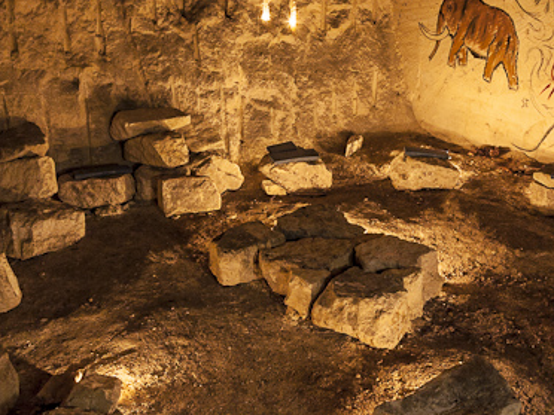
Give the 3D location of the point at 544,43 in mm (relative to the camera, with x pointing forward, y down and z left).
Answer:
(5894, -1551, -2524)

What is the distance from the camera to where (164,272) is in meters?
4.77

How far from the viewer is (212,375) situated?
12.2 ft

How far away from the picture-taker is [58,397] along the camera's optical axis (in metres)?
3.48

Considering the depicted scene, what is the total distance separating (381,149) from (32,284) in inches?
148

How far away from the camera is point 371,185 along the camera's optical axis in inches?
245

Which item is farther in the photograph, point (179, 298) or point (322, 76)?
point (322, 76)

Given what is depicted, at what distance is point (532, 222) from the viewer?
5.29 metres

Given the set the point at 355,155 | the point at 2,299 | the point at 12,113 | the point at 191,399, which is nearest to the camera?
the point at 191,399

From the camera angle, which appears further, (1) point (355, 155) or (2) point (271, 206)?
(1) point (355, 155)

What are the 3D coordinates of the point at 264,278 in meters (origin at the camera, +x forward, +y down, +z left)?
(4.55, 0.49, 0.08)

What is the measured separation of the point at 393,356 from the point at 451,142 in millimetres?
4018

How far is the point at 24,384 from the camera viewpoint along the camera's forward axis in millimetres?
3707

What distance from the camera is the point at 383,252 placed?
13.8 ft

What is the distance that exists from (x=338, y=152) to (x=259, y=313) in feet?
10.3

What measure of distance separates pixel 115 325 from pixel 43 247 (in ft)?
3.88

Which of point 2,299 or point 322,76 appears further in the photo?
point 322,76

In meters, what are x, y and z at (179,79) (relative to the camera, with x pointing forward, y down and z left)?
(6.12, -1.17, 0.87)

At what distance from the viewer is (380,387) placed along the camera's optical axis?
3530 millimetres

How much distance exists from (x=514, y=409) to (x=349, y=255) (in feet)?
5.19

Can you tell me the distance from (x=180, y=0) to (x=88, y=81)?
1.10m

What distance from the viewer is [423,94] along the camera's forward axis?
24.1 ft

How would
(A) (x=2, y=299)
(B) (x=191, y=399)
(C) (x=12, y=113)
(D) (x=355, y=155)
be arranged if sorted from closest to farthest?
(B) (x=191, y=399)
(A) (x=2, y=299)
(C) (x=12, y=113)
(D) (x=355, y=155)
